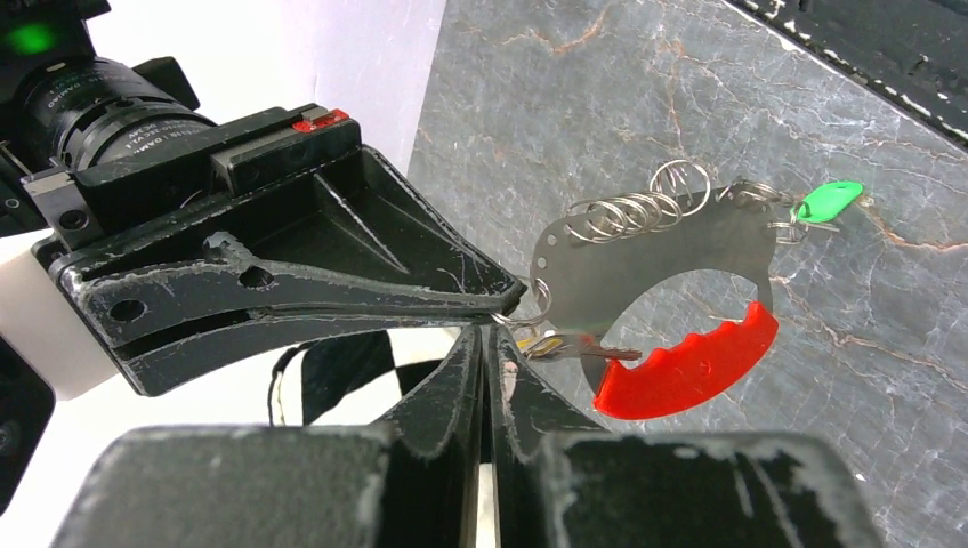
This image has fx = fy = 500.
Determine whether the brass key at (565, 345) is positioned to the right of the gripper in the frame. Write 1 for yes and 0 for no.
1
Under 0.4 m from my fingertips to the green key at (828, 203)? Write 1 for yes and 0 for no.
1
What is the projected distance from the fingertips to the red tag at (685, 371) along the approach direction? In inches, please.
0.6 in
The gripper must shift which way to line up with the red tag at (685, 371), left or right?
right
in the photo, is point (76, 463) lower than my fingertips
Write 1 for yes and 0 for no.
1
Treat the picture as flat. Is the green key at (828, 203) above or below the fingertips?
above
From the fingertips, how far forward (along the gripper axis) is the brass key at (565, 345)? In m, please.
0.012 m
